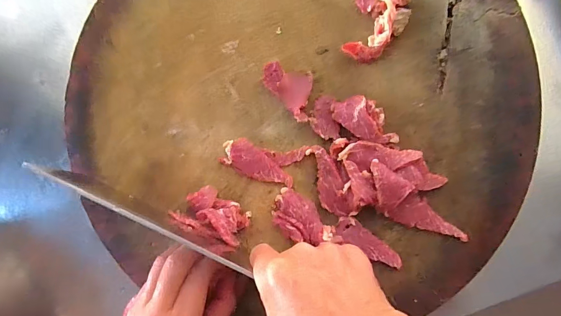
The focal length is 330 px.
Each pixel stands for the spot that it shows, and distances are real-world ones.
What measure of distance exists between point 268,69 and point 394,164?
5.85 inches

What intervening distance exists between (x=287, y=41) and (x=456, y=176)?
0.670ft

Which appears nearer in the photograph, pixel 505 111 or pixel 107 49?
pixel 505 111

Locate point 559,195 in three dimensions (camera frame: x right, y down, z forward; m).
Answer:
(0.373, 0.051, 0.445)

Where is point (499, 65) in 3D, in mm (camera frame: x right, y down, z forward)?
(199, -84, 302)

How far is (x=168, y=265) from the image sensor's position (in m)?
0.25

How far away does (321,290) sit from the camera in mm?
196

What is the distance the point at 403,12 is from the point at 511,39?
0.10m

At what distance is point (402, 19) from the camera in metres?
0.30

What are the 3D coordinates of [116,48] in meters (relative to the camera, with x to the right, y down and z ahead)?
(-0.162, -0.108, 0.328)

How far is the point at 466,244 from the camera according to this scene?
0.30 meters

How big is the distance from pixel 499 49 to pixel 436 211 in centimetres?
15.8

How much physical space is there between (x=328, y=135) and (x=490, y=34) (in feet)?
0.56

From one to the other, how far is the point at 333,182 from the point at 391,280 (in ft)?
0.34

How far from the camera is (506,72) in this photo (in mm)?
302

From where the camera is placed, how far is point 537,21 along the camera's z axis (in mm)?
394

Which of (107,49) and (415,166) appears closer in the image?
(415,166)

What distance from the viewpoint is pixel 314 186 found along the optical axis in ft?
1.05

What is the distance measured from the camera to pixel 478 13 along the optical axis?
30.6cm

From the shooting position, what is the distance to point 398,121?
0.31 meters
